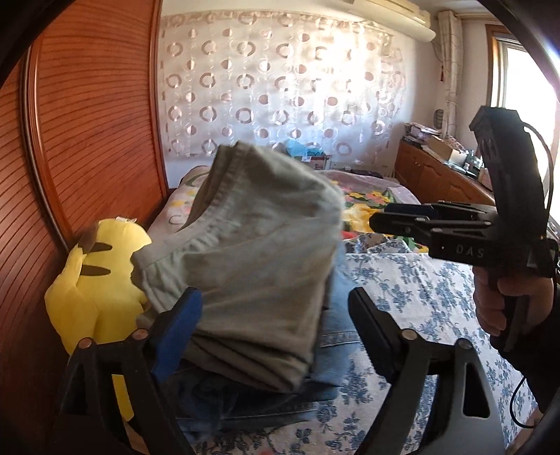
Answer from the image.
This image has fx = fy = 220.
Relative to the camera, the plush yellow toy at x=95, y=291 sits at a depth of 12.1 inches.
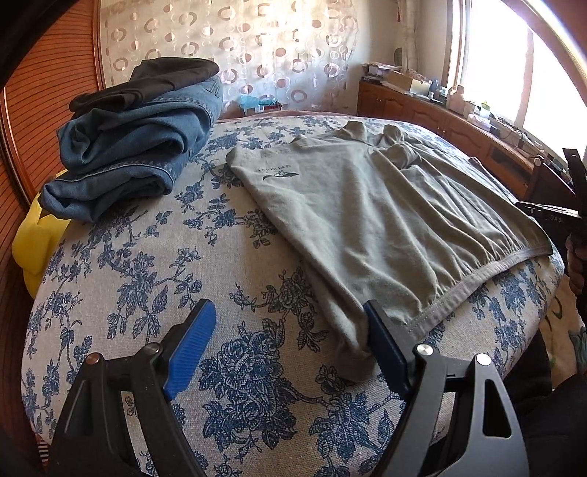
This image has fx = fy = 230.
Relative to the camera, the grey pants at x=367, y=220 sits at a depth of 6.2 inches.
